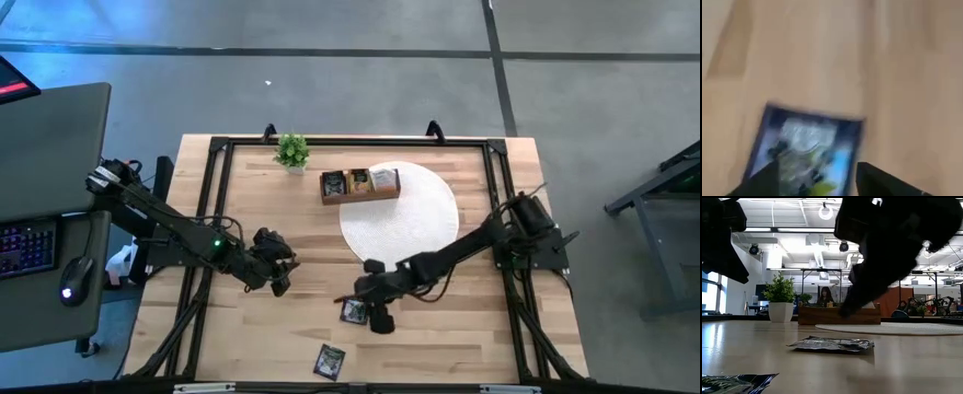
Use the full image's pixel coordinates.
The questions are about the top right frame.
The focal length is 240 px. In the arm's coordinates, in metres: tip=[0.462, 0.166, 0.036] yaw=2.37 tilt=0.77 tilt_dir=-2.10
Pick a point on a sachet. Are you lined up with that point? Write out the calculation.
Sachet: pixel (806, 178)
Where the gripper would land, going straight down: (829, 183)
Offset right in the picture: about -0.013 m
Offset up in the picture: about 0.003 m
Picture right, in the arm's axes = (cos(yaw), sin(yaw)) = (cos(2.37), sin(2.37)) = (-0.717, 0.697)
Picture up, in the arm's axes = (-sin(yaw), cos(yaw)) = (-0.697, -0.717)
Move = offset right * picture right + offset up * picture up = -0.013 * (-0.717, 0.697) + 0.003 * (-0.697, -0.717) = (0.007, -0.011) m
Target = tip + move = (0.462, 0.166) + (0.007, -0.011) = (0.469, 0.155) m
Length of the move = sqrt(0.007^2 + (-0.011)^2) = 0.013 m
Lined up (within 0.02 m)? 0.013 < 0.02, so yes
